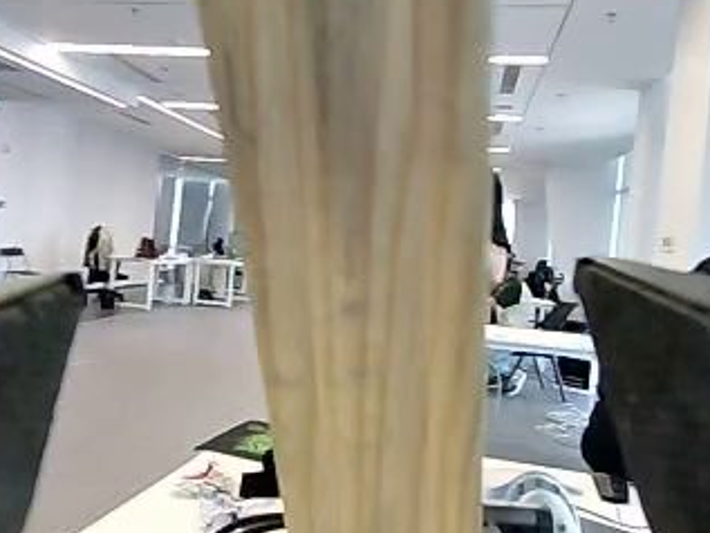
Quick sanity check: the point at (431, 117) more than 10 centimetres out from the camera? No
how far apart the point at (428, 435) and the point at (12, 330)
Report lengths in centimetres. 5.2 centimetres
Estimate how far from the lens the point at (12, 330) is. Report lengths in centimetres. 7.4 centimetres
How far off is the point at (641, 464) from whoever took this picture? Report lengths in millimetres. 81 millimetres
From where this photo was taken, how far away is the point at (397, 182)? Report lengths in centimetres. 7.6 centimetres
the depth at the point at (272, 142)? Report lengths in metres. 0.075 metres
